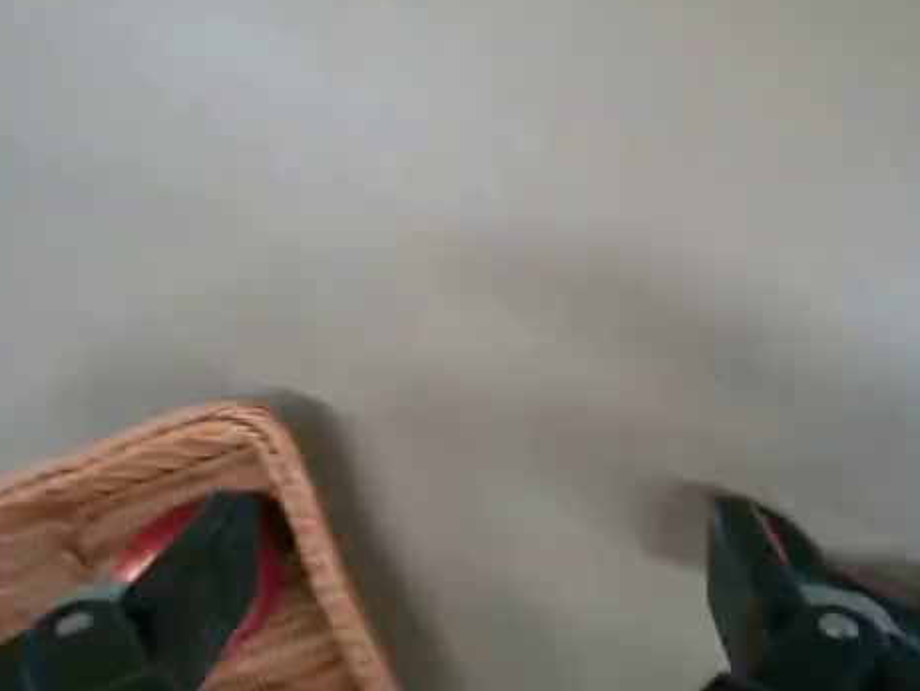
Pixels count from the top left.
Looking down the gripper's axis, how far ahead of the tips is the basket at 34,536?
9.5 inches
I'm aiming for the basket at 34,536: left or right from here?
Left
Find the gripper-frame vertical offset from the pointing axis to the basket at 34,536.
Down 5.2 inches
